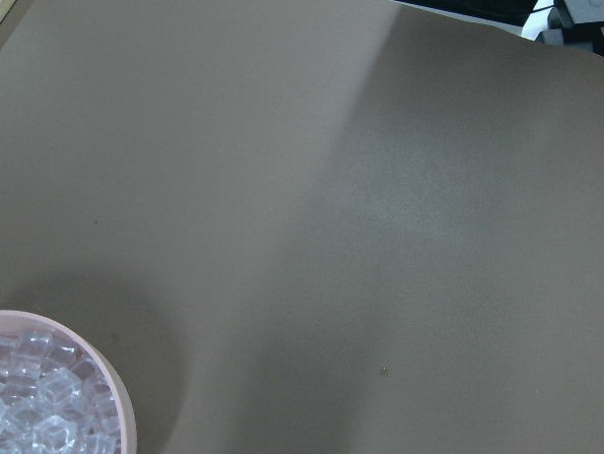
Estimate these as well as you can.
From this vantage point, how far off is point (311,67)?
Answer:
approximately 49.6 cm
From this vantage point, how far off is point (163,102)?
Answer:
approximately 49.1 cm
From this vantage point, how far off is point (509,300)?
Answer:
approximately 41.3 cm
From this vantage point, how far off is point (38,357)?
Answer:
approximately 35.7 cm
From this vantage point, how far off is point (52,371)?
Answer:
approximately 35.4 cm
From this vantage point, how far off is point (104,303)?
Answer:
approximately 42.8 cm
